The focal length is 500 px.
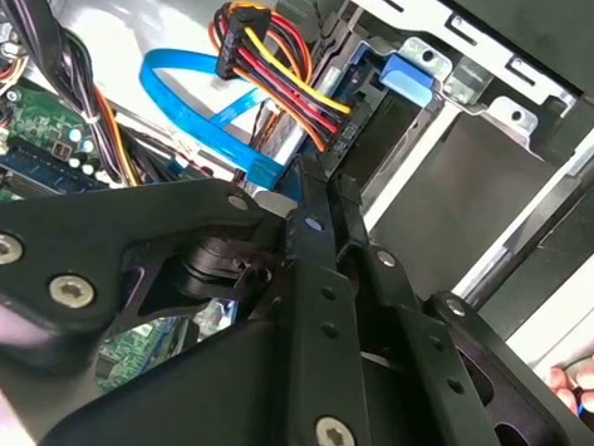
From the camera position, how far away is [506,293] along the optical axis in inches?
6.88

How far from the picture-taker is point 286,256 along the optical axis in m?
0.107

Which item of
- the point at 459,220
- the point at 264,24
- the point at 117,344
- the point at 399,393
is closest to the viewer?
the point at 399,393

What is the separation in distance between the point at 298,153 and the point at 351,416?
0.125 metres

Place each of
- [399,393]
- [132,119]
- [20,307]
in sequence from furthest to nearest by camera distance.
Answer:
[132,119]
[399,393]
[20,307]

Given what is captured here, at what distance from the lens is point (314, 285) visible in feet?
0.310

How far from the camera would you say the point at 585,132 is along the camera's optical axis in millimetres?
154

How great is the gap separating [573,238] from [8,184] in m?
0.322

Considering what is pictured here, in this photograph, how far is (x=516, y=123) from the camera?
0.165m

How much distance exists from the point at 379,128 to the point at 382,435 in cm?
11.3

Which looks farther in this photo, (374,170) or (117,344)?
(117,344)

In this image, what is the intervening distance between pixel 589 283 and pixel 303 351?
15.04 inches

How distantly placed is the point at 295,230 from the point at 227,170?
0.536 ft

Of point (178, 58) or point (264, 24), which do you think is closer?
point (264, 24)

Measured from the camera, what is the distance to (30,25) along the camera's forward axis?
0.610 ft

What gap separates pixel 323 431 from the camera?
0.216 feet

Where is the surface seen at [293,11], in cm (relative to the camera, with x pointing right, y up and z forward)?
(-0.1, 5.9, 13.9)

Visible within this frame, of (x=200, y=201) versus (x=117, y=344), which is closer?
(x=200, y=201)

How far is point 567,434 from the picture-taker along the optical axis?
93 mm

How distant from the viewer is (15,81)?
286 millimetres

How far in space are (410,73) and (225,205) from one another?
0.079 meters

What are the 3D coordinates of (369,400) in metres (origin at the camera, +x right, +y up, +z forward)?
(0.013, -0.030, 0.086)

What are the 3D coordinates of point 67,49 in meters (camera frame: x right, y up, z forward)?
(-0.108, 0.081, 0.229)
